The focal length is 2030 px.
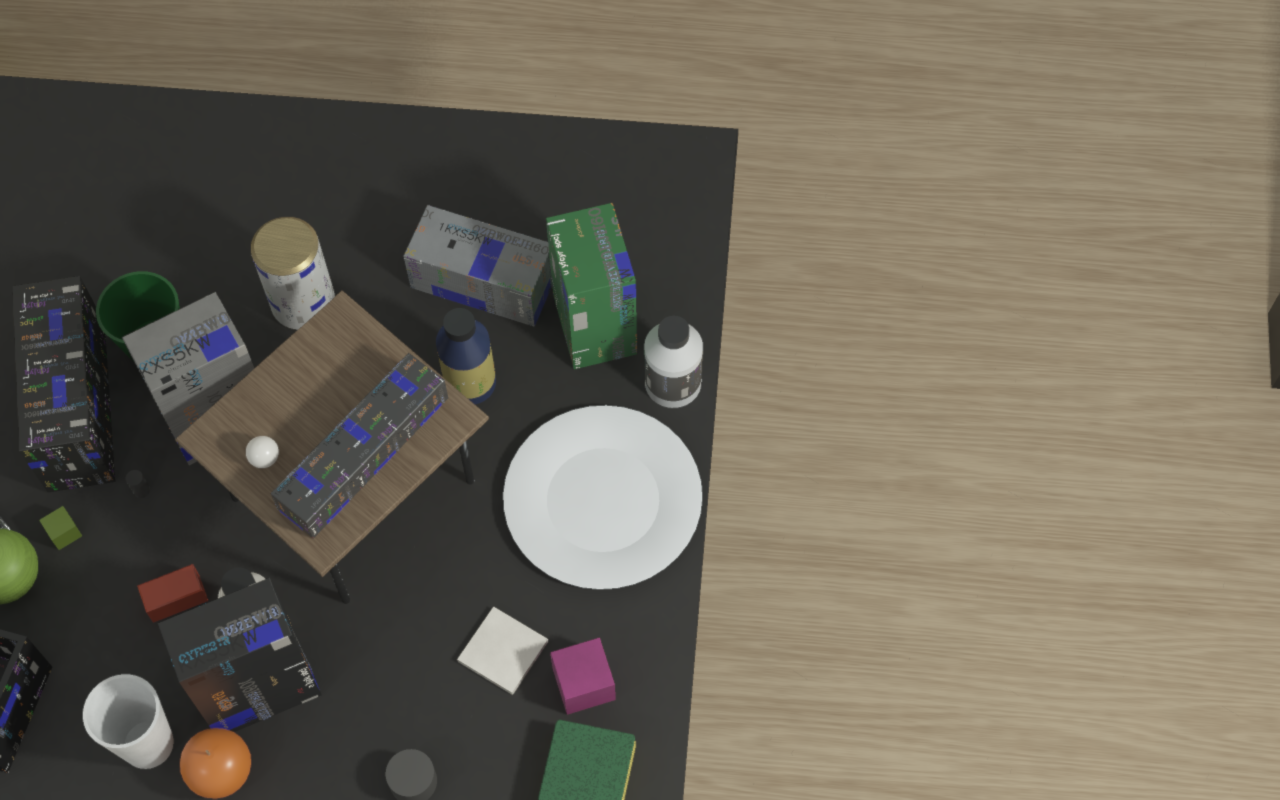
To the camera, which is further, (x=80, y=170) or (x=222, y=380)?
(x=80, y=170)

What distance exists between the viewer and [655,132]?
2177 millimetres

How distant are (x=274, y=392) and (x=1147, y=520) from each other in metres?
1.33

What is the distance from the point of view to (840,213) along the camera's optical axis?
293.1 cm

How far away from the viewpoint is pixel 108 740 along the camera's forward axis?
183.8cm

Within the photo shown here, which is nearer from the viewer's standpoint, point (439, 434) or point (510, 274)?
point (439, 434)

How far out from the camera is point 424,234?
2.05 metres

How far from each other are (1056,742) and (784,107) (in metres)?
1.02

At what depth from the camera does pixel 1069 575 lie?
8.819 feet

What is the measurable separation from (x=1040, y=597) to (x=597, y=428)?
0.90 metres

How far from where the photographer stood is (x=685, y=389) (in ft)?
6.57

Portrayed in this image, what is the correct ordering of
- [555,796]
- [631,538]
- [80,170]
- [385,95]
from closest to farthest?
1. [555,796]
2. [631,538]
3. [80,170]
4. [385,95]

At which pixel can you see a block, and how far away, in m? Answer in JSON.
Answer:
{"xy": [60, 528], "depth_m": 1.957}

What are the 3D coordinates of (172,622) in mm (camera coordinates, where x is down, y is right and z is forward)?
(193, -405, 1759)

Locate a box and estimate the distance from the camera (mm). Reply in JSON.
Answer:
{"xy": [479, 265], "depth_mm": 2031}

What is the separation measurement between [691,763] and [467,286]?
822 millimetres

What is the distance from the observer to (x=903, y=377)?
2816 millimetres

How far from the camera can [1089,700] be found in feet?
8.58

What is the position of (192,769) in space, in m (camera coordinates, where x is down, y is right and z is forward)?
(0.332, -0.402, 1.825)
